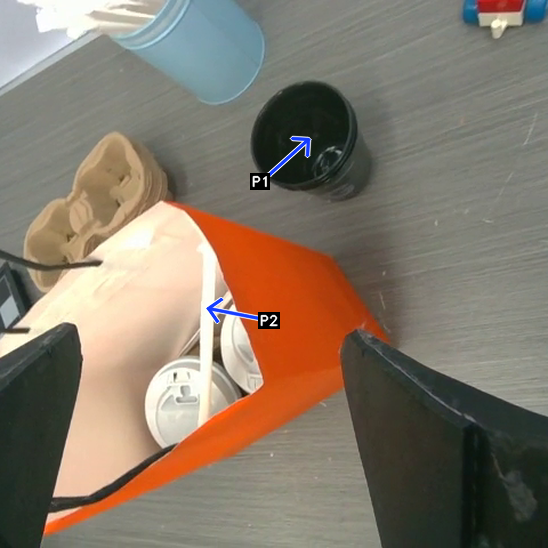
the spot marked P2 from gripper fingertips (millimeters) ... 138
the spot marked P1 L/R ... right
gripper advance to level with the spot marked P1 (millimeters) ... 314
